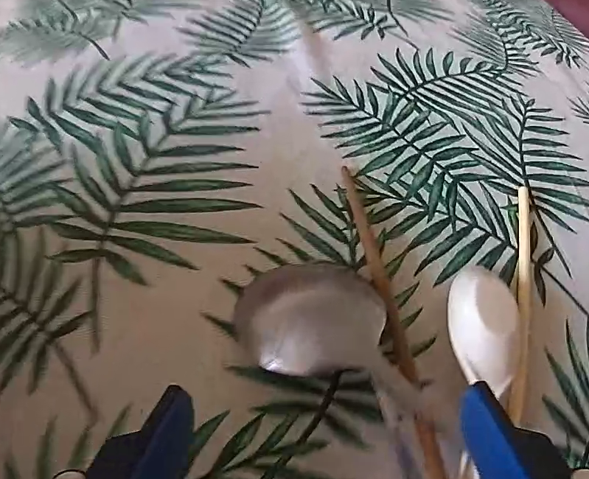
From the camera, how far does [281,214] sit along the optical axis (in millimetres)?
184

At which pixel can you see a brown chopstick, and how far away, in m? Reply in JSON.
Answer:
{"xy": [382, 281], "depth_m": 0.166}

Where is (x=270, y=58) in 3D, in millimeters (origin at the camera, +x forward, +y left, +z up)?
(254, 16, 107)

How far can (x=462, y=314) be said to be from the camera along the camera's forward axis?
5.98 inches

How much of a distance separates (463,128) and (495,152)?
0.90 inches

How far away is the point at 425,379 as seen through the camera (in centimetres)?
14.7

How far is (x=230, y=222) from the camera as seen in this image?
17.9 cm

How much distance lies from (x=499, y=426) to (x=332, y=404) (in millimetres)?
64

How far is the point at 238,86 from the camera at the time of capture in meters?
0.234

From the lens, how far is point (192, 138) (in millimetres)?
204

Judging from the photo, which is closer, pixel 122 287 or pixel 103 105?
pixel 122 287

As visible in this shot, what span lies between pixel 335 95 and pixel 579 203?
0.148 metres

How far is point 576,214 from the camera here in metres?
0.210

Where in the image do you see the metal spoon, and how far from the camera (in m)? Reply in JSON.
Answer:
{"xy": [315, 322], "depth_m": 0.140}

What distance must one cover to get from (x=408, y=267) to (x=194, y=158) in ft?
0.341

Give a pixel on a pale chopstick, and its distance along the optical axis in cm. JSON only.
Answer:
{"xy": [523, 289], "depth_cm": 17.3}

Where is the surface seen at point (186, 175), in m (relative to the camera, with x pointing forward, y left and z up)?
(0.191, 0.047, 0.028)

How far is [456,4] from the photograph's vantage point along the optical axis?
0.362 metres

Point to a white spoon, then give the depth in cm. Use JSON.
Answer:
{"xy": [485, 326], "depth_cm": 14.3}

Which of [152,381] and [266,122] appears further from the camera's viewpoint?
[266,122]

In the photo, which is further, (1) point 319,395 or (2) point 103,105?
(2) point 103,105
